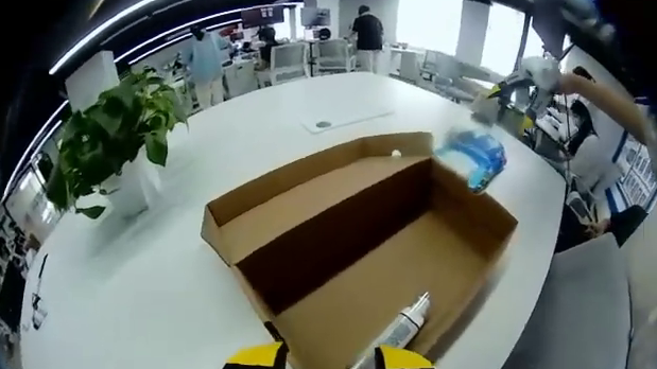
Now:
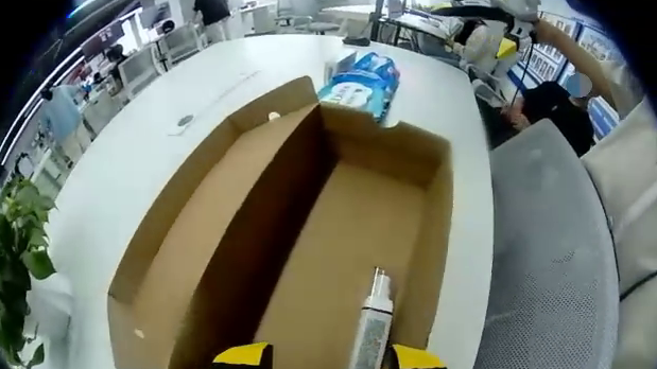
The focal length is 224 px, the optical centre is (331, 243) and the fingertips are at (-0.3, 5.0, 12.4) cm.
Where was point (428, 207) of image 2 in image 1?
[482, 269]
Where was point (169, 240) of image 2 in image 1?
[270, 203]
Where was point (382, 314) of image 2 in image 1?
[412, 324]
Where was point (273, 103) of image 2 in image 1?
[398, 143]
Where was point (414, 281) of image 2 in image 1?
[447, 316]
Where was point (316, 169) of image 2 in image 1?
[410, 206]
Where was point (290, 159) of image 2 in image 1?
[393, 190]
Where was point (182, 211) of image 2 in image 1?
[294, 187]
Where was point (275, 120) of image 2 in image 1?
[395, 156]
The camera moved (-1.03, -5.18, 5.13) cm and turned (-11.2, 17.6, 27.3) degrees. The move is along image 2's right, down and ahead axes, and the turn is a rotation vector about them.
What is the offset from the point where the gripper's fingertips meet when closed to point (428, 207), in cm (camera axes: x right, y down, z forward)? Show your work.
In image 1: (482, 269)
Lens distortion: too large to triangulate
Depth by eye ≈ 23.9 cm
Right of the camera ≈ 11.2 cm
Down from the camera ≈ -4.2 cm
Offset = (right, down, depth) − fingertips = (11.2, -4.2, 23.9) − (-0.3, 5.0, 12.4) = (11.5, -9.2, 11.5) cm
Between the fingers? no
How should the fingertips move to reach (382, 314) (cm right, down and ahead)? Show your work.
In image 1: (412, 324)
Lens distortion: small
Without the rotation = (412, 324) rotated by (11.2, -17.6, -27.3) degrees = (356, 249)
Shift in y = 249 − 314 = -65 px
Pixels from centre = 249 − 243 = 6 px
Depth = (focal length × move down − pixels from centre × move ahead) / shift = (224 × (-5.18) − 6 × 5.13) / (-65) = (-1160.32 − 30.78) / (-65) = -1191.1 / (-65) = 18.3 cm
Right of the camera ≈ 4.4 cm
Down from the camera ≈ 6.1 cm
Offset = (right, down, depth) − fingertips = (4.4, 6.1, 18.3) − (-0.3, 5.0, 12.4) = (4.7, 1.1, 5.9) cm
Between the fingers? no
